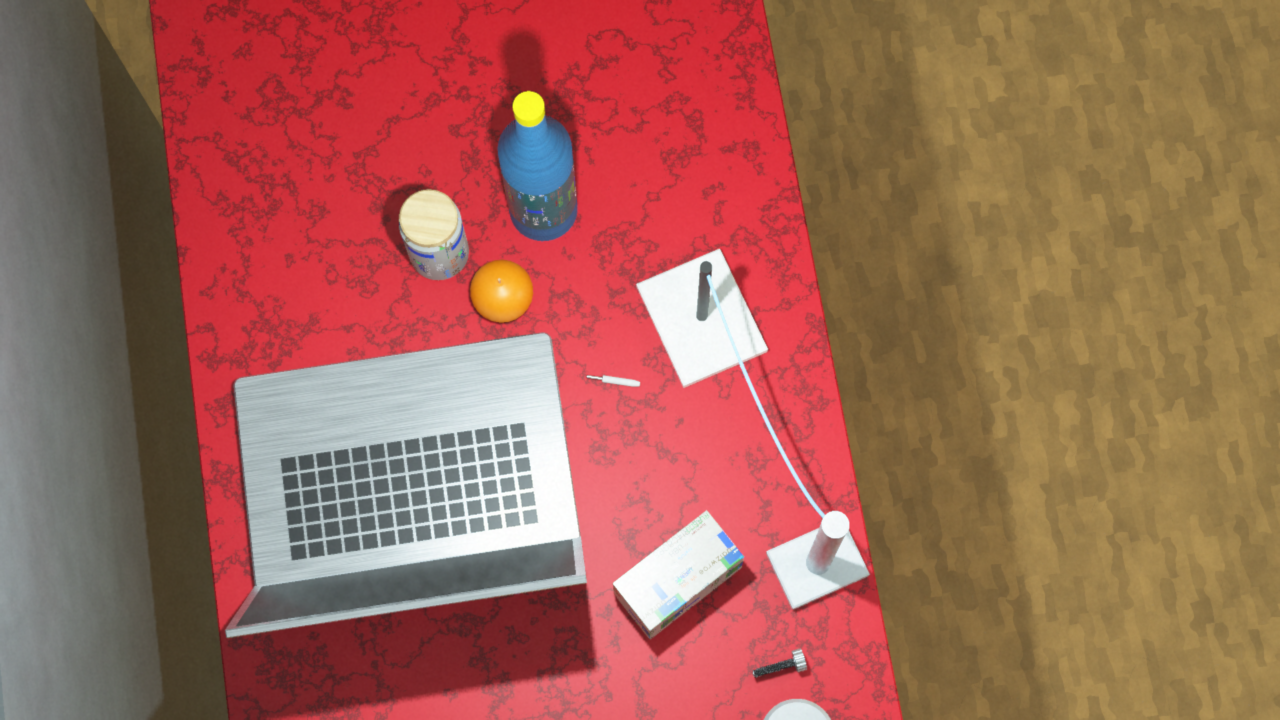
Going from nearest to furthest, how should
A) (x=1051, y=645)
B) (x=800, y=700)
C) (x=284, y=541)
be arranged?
(x=800, y=700), (x=284, y=541), (x=1051, y=645)

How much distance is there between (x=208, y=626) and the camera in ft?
9.003

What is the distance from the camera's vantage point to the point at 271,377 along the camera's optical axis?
2271mm

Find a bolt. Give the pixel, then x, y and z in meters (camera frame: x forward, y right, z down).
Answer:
[784, 664], at (2.184, 0.150, 0.316)

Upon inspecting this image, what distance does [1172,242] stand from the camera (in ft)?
10.606

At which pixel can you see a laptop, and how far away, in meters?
(405, 483), 2.239 meters

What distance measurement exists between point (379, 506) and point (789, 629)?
17.81 inches

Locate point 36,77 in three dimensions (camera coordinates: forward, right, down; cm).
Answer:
(225.4, -64.7, -30.3)

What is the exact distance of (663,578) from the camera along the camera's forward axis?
2153mm

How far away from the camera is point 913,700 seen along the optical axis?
10.011ft

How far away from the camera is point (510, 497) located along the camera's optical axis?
7.330 feet

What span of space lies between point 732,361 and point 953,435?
37.98 inches

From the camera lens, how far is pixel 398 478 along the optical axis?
2.240 m

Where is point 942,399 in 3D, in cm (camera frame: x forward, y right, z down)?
(316.9, 45.6, 5.9)

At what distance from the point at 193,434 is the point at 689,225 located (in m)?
0.883

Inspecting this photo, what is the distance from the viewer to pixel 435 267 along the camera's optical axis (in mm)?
2261

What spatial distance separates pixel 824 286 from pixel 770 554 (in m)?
1.060

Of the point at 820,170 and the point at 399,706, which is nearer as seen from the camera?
the point at 399,706
